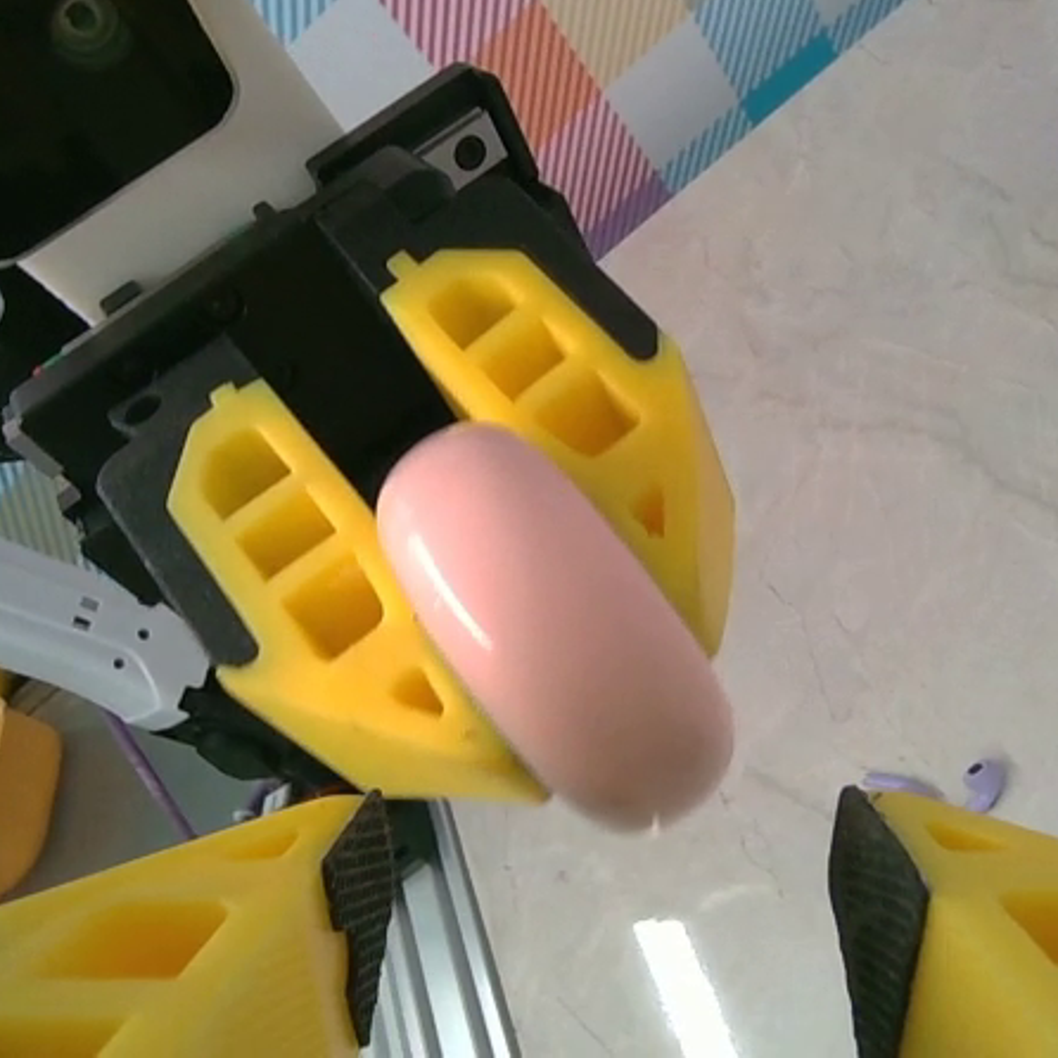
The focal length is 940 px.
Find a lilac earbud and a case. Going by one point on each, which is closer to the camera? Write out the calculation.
Lilac earbud: at (985, 774), depth ~ 38.6 cm
Case: at (561, 632), depth ~ 8.5 cm
Compare the depths: 8.5 < 38.6
Closer: case
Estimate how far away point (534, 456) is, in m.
0.095
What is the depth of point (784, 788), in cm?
44.2
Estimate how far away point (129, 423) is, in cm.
13.1
